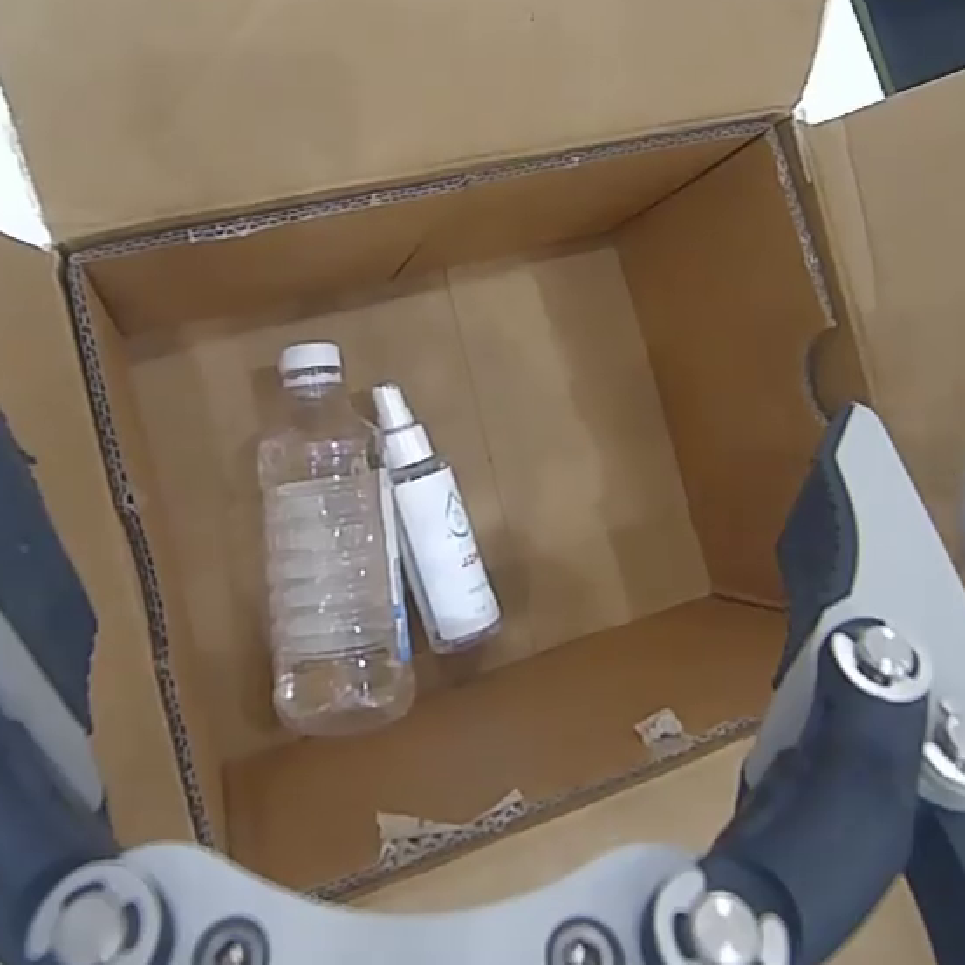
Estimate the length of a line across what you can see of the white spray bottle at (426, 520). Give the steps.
Actual span ≈ 14.0 cm
Opposite edges: (382, 385), (469, 648)
Span in the image = sqrt((469 - 382)^2 + (648 - 385)^2) = 277 px
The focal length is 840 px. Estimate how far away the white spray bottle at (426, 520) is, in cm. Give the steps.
Depth = focal length * actual span / span in the image = 840 * 14.0 / 277 = 42.5 cm
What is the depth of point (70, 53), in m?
0.245
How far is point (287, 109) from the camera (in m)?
0.277
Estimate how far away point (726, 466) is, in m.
0.444
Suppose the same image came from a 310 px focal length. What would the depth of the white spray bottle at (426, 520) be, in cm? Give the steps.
Depth = focal length * actual span / span in the image = 310 * 14.0 / 277 = 15.7 cm
